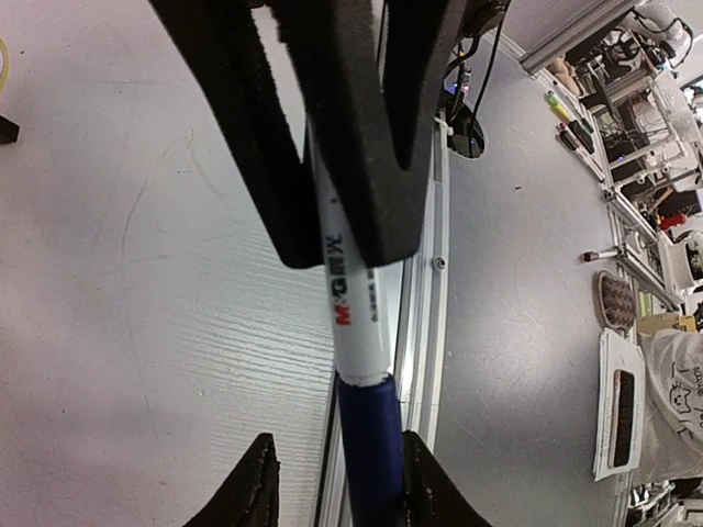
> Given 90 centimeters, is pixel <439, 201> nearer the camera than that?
yes
